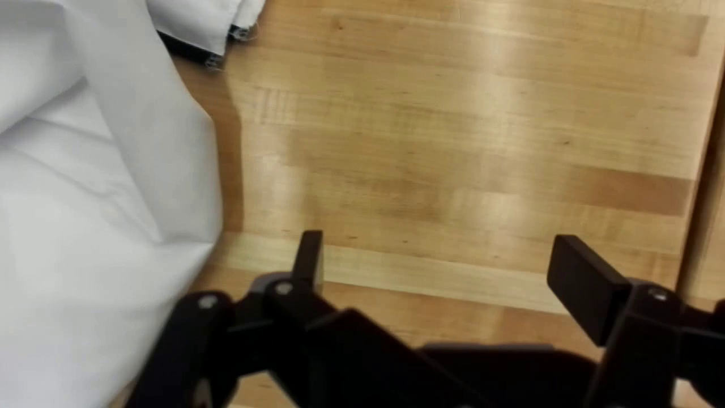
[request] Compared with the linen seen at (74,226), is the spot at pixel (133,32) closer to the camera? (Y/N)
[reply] Y
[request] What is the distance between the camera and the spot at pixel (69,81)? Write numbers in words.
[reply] twenty-seven centimetres
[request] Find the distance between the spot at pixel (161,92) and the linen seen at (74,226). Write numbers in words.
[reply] fourteen centimetres
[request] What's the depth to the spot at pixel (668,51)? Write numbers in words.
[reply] twenty-eight centimetres
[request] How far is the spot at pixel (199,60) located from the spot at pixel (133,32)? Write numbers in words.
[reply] six centimetres
